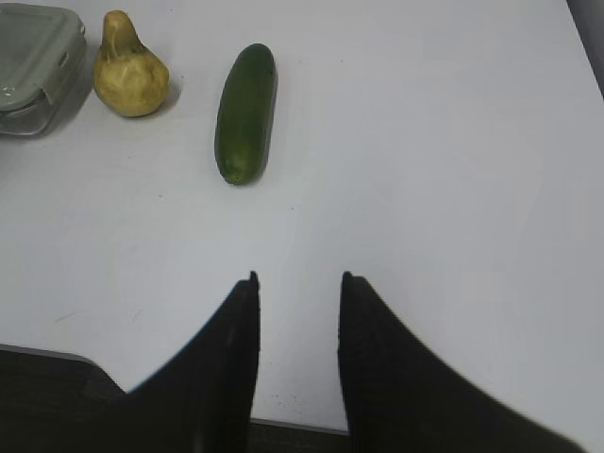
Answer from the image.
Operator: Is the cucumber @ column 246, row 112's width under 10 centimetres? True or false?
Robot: true
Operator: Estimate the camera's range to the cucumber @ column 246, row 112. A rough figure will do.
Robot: 0.42 metres
